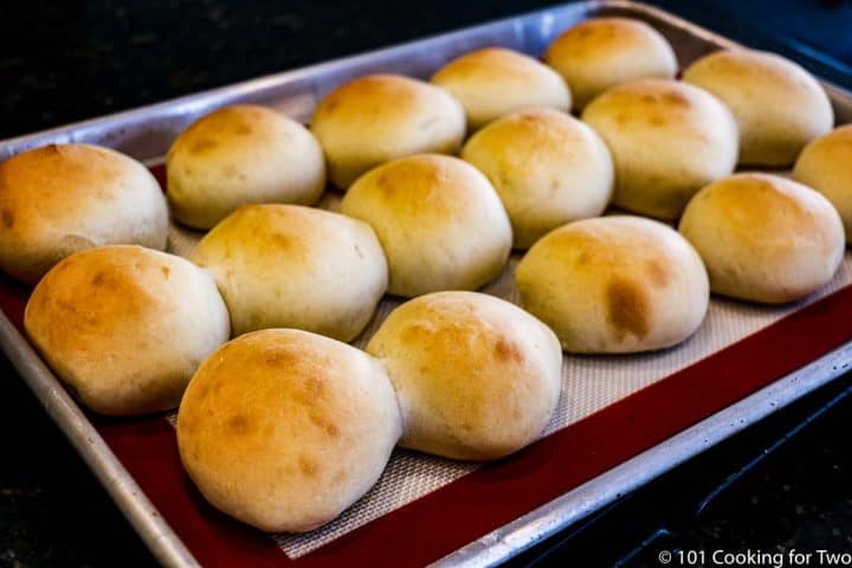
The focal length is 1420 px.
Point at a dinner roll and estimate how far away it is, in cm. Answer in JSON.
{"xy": [286, 428], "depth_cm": 43.5}
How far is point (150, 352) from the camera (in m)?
0.479
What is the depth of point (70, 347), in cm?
47.6
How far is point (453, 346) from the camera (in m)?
0.471
